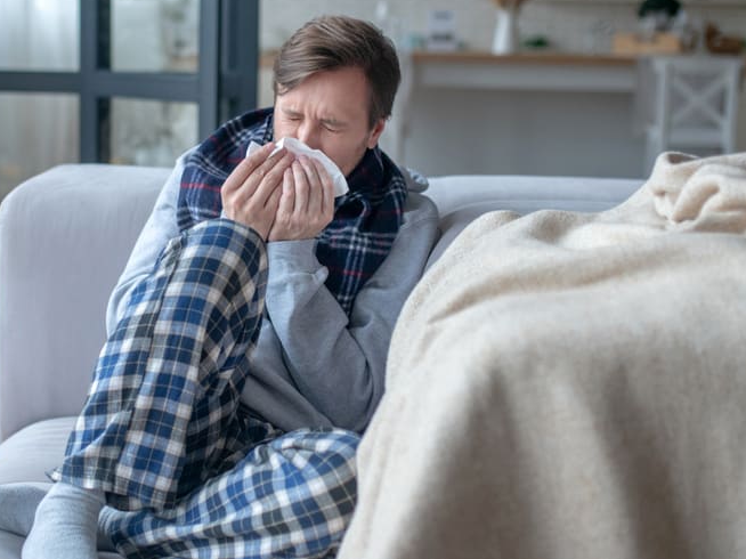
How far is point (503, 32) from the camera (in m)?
5.734
